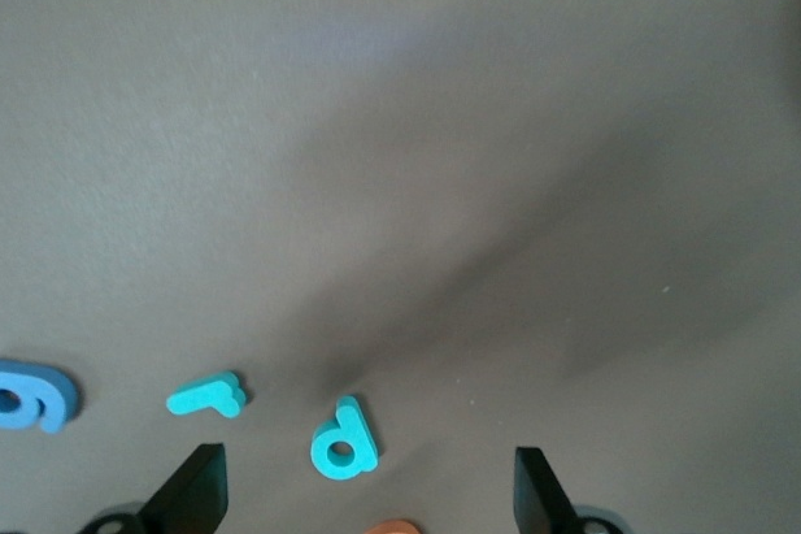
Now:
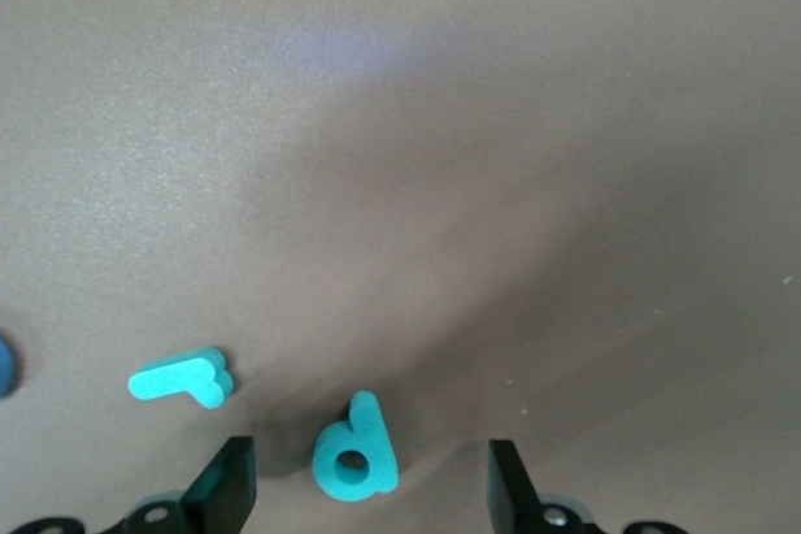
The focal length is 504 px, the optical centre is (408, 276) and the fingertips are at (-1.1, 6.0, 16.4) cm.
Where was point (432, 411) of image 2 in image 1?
[402, 407]
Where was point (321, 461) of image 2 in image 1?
[316, 450]
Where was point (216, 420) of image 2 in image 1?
[235, 425]
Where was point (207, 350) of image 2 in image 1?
[224, 373]
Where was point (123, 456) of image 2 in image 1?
[166, 458]
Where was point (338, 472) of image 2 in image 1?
[330, 457]
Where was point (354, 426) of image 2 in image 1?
[341, 423]
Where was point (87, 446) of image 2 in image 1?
[138, 452]
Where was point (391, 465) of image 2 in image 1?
[372, 451]
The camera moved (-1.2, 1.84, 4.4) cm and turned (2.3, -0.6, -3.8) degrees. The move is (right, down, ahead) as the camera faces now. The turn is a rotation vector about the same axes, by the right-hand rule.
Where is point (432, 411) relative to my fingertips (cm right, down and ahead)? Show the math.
Same point in image 1: (402, 407)
Lens distortion: small
Corrected for the turn = (402, 407) rotated by (-2.3, 0.6, 3.8) degrees = (398, 428)
Disparity in x = 398 − 432 = -34 px
Pixels from centre = 398 − 408 = -10 px
Depth = (focal length × move right − pixels from centre × move ahead) / disparity = (504 × (-1.2) − (-10) × 4.4) / (-34) = (-604.8 − (-44)) / (-34) = -560.8 / (-34) = 16.5 cm
Right of the camera = (x − centre x) × depth / focal length = (432 − 408) × 16.5 / 504 = 0.8 cm
Down from the camera = (y − centre y) × depth / focal length = (411 − 276) × 16.5 / 504 = 4.4 cm
Offset = (right, down, depth) − fingertips = (0.8, 4.4, 16.5) − (-1.1, 6.0, 16.4) = (1.9, -1.6, 0.1) cm
Between the fingers? maybe
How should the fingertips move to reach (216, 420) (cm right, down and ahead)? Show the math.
Same point in image 1: (235, 425)
Lens distortion: small
Corrected for the turn = (235, 425) rotated by (-2.3, 0.6, 3.8) degrees = (229, 435)
Disparity in y = 435 − 420 = 15 px
Pixels from centre = 435 − 276 = 159 px
Depth = (focal length × move down − pixels from centre × move ahead) / disparity = (504 × 1.84 − 159 × 4.4) / 15 = (927.36 − 699.6) / 15 = 227.76 / 15 = 15.2 cm
Right of the camera = (x − centre x) × depth / focal length = (216 − 408) × 15.2 / 504 = -5.8 cm
Down from the camera = (y − centre y) × depth / focal length = (420 − 276) × 15.2 / 504 = 4.3 cm
Offset = (right, down, depth) − fingertips = (-5.8, 4.3, 15.2) − (-1.1, 6.0, 16.4) = (-4.7, -1.7, -1.2) cm
Between the fingers? no
